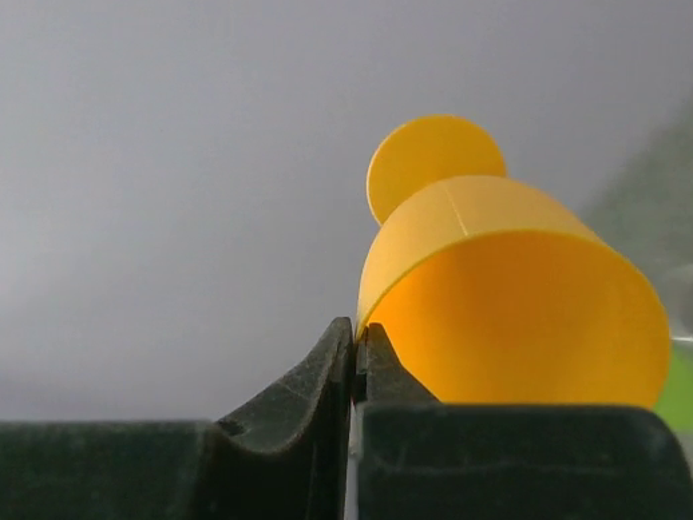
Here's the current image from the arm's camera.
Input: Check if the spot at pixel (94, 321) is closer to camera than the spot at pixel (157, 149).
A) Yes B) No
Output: B
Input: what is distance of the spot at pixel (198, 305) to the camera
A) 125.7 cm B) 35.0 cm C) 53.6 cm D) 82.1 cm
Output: D
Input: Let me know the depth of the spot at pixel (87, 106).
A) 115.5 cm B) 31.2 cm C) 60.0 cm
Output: C
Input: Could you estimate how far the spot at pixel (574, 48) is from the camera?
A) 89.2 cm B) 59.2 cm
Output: B
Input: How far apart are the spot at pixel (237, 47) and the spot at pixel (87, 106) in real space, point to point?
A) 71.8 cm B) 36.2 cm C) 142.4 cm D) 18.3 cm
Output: D
